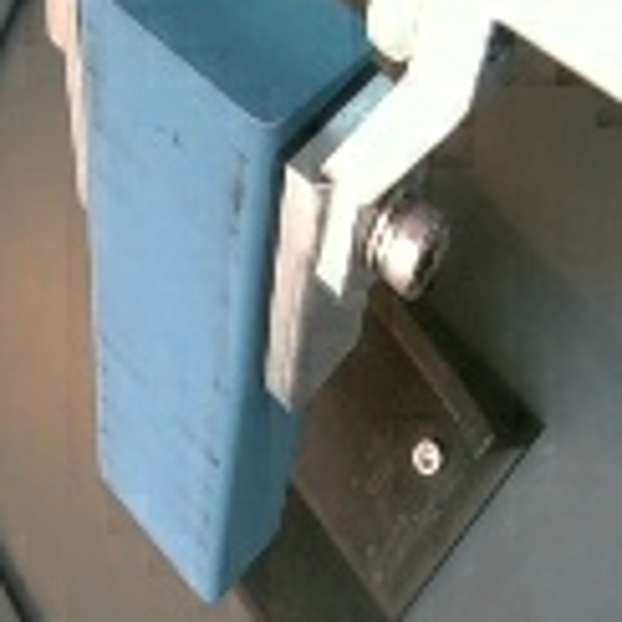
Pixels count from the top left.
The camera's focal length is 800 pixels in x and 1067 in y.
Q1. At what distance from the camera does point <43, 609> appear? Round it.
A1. ~39 cm

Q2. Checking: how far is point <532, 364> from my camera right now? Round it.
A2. ~30 cm

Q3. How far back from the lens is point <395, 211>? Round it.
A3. ~11 cm

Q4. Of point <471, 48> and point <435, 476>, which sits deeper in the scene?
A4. point <435, 476>

